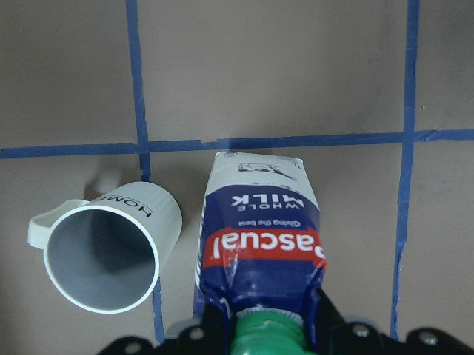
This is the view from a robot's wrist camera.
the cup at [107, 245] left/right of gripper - left
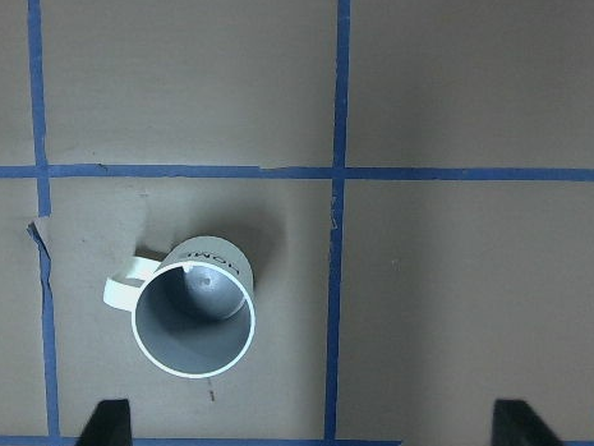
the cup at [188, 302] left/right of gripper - left
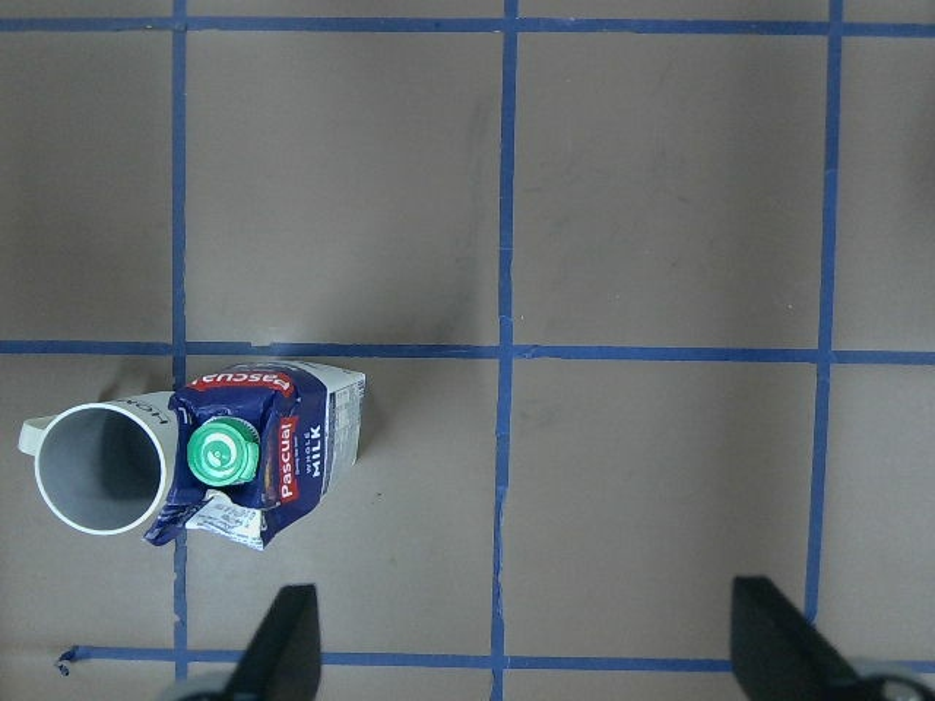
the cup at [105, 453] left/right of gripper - left
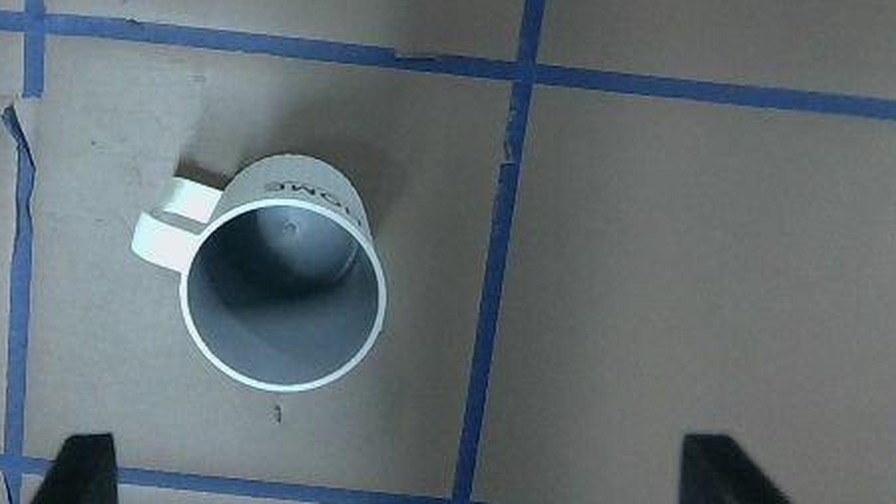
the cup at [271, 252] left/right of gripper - left
